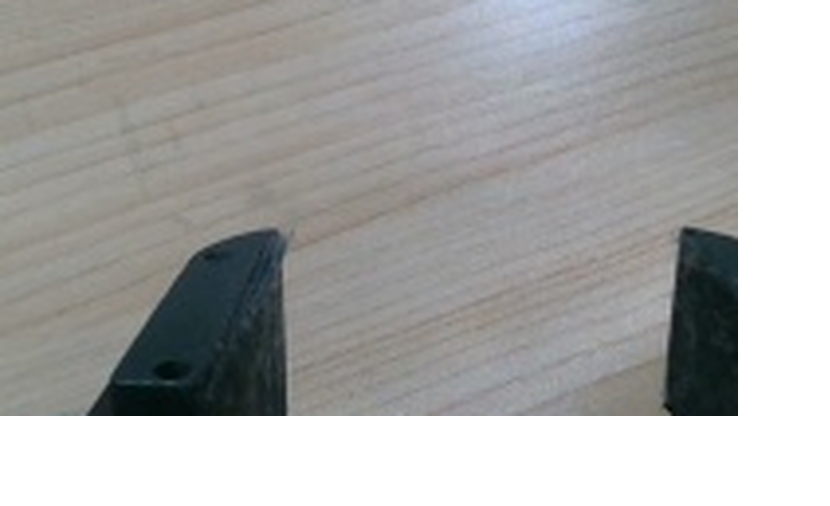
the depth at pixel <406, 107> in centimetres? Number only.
18.8
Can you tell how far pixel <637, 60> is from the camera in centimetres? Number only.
19.7
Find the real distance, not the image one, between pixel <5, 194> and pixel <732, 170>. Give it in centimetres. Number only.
14.7
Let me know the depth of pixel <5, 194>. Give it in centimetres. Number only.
17.3
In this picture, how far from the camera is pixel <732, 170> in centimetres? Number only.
17.3
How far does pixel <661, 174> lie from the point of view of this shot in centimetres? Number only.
17.2
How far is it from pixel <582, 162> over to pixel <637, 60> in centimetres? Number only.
3.8
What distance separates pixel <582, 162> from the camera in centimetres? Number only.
17.5
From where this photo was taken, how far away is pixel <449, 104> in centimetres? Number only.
18.8
